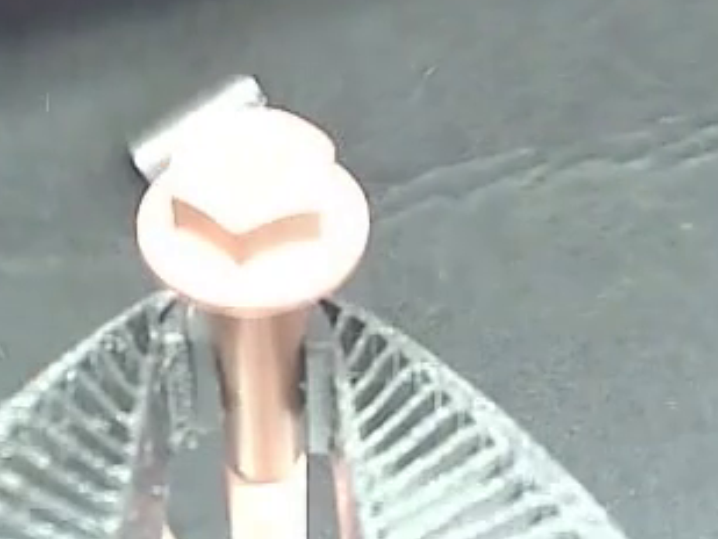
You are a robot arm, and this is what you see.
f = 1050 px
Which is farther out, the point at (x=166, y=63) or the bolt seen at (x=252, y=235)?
The point at (x=166, y=63).
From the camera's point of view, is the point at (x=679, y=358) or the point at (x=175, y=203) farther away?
The point at (x=679, y=358).
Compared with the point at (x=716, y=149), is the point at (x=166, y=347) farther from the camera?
No.
